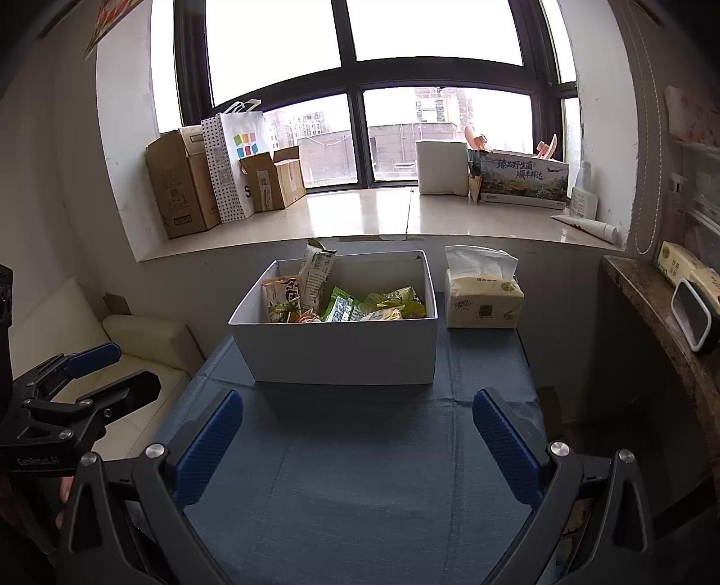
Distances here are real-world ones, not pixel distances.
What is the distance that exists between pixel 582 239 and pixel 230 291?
35.96 inches

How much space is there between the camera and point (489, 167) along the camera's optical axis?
648 millimetres

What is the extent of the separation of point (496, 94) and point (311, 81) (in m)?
0.706

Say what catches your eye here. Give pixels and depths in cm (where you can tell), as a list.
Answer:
- snacks [366,307]
- tissue pack [484,297]: 42.5 cm
- white box [342,347]: 35.9 cm

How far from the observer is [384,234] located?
0.547 metres

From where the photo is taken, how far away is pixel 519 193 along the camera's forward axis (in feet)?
2.186

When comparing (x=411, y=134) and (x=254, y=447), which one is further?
(x=411, y=134)

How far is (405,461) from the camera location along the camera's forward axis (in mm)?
292

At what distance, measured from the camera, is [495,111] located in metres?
0.734

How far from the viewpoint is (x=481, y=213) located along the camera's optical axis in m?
0.622

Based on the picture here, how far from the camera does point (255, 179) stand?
832 mm

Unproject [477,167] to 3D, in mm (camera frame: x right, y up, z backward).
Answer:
(359, 420, -672)

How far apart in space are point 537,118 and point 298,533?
1.297 meters

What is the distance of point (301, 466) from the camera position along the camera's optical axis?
0.987 feet

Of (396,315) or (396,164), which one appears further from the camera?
(396,164)

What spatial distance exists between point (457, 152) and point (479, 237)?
39.8 cm

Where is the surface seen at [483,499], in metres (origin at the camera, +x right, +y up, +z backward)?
(0.143, -0.209, -0.232)

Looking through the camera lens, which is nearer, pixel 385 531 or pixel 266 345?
pixel 385 531
